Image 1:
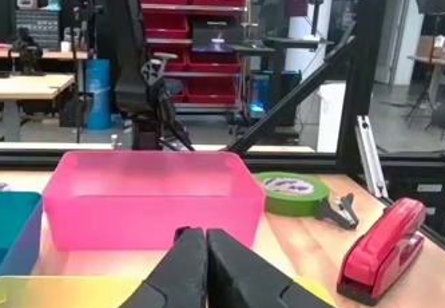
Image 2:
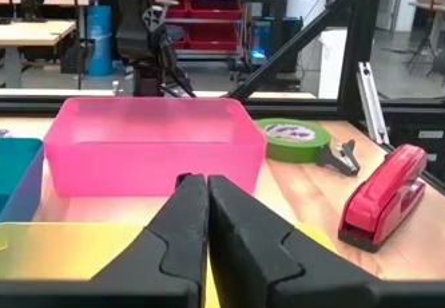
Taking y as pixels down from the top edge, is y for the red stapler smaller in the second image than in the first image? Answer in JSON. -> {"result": "yes"}
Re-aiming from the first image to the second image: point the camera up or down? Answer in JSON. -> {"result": "down"}
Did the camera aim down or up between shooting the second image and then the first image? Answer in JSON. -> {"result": "up"}
